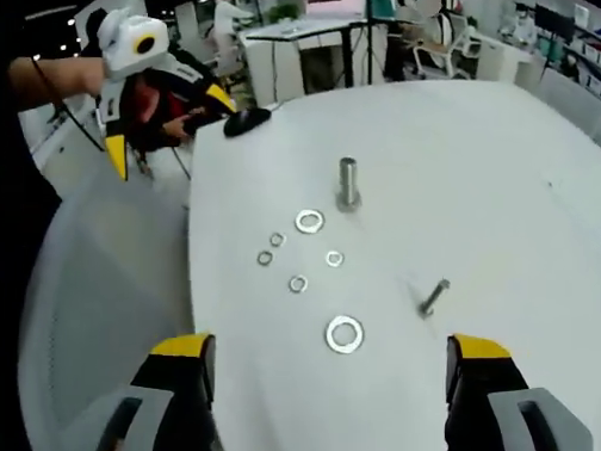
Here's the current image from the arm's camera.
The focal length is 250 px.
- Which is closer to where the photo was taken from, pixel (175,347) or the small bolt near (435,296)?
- Pixel (175,347)
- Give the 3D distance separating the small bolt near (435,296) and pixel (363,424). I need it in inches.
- About 5 in
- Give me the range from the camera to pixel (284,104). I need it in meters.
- About 0.54 m
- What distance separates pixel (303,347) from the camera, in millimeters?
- About 207 mm
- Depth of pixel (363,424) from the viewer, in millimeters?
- About 154 mm
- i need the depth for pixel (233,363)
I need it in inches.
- About 8 in
